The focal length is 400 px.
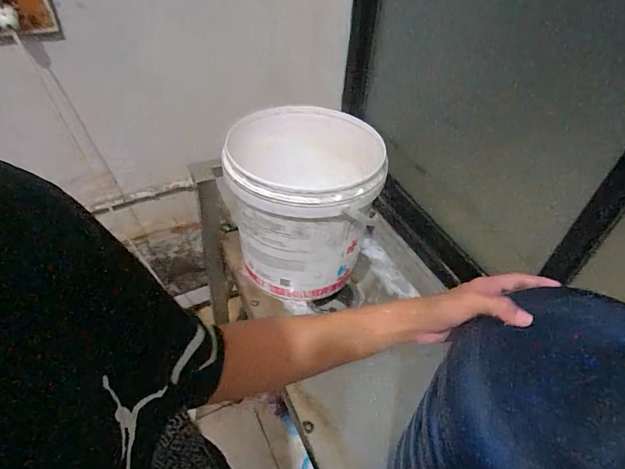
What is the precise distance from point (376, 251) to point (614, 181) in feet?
1.65

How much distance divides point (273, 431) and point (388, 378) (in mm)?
762

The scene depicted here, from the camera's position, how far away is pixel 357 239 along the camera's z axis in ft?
2.64

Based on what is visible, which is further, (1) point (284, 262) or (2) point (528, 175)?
(2) point (528, 175)

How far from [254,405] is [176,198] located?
2.490 feet

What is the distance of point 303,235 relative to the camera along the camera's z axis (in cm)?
71.9

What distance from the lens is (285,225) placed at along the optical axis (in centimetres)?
70.6

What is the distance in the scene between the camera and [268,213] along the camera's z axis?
69.3cm

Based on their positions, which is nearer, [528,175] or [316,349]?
[316,349]

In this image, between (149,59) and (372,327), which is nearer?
(372,327)

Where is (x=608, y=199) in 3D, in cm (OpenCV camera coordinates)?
(45.2, -5.4, 61.0)

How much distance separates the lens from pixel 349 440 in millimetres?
662

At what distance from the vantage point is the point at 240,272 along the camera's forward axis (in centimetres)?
93.2

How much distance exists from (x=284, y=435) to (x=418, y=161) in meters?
0.96

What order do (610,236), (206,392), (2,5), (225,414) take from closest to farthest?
(206,392) < (610,236) < (2,5) < (225,414)

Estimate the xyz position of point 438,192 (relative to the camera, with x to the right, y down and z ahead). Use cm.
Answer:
(32.5, -10.8, 102.7)

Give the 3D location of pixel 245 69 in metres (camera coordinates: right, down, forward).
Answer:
(-0.157, -0.390, 0.942)

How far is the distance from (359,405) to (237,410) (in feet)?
2.65

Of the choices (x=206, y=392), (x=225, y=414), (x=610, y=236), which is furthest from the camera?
(x=225, y=414)

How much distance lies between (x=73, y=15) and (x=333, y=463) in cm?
102.9

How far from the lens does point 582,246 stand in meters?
0.66

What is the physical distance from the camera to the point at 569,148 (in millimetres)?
808

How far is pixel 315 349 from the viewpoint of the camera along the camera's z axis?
42.1 cm
